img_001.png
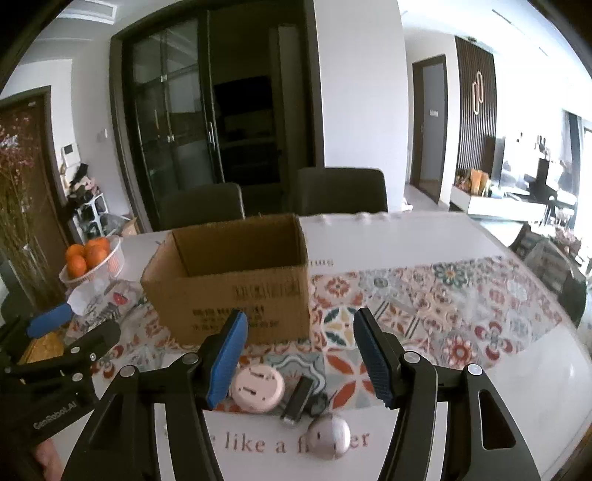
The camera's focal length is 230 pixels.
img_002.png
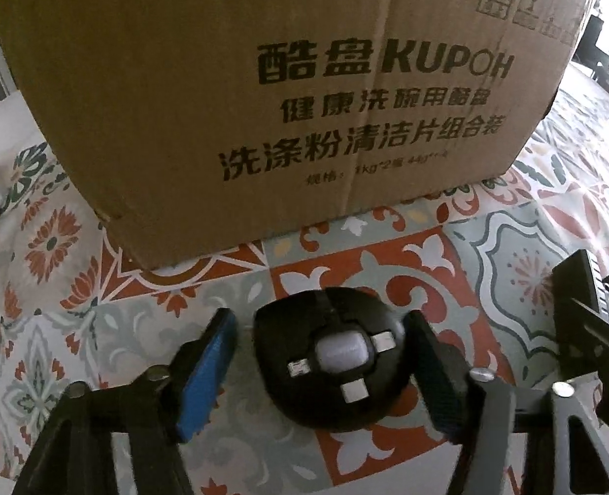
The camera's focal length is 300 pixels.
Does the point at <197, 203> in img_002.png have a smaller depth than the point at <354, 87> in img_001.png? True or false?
True
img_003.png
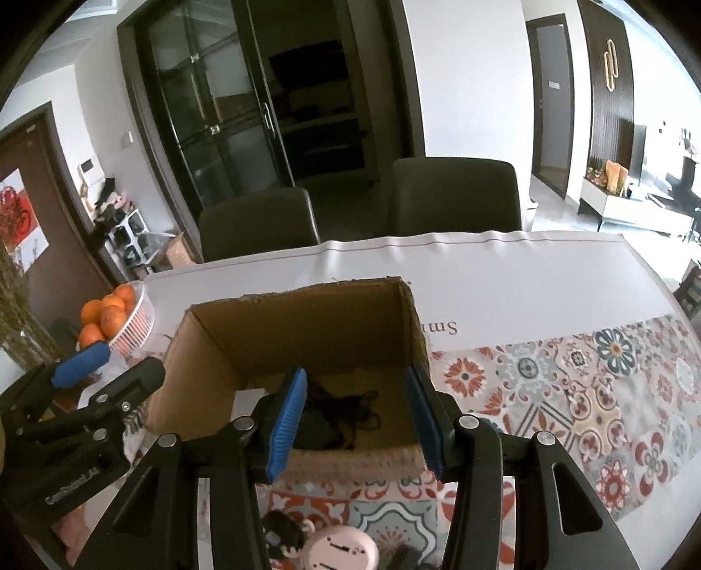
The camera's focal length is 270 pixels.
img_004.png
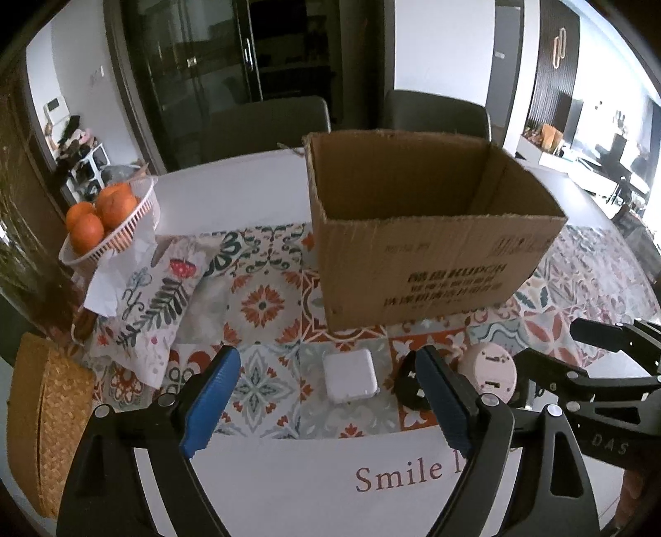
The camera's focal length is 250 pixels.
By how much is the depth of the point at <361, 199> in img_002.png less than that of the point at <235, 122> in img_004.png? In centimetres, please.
40.7
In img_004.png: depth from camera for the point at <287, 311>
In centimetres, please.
28.6
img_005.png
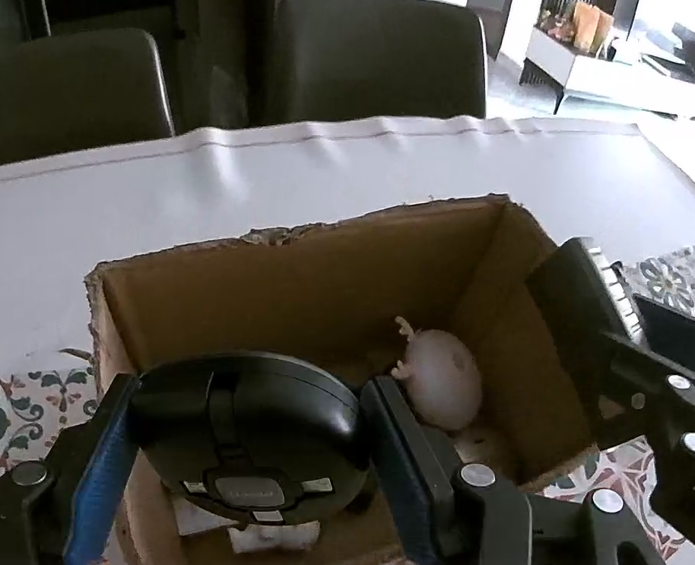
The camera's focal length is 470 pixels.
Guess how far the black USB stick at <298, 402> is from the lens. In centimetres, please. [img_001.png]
23.8
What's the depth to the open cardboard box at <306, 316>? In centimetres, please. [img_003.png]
25.8
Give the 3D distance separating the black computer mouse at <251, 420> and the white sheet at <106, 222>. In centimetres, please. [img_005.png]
38.5
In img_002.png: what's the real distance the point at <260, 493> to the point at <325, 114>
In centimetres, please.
13.9
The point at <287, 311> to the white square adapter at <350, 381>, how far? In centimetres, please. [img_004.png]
11.5
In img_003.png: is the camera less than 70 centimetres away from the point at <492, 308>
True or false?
True
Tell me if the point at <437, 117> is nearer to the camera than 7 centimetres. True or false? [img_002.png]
False
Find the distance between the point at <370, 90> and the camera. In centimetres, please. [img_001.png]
112.9
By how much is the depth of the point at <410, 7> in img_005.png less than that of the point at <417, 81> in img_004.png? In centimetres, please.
30.7
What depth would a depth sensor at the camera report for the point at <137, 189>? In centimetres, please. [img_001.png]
148.3
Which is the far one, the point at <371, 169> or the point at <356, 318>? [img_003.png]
point at <371, 169>
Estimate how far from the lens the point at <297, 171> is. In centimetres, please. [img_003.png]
199.9
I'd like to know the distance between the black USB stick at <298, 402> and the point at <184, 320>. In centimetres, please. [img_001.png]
19.6
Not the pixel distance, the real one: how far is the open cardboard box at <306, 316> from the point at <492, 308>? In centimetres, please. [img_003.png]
28.7
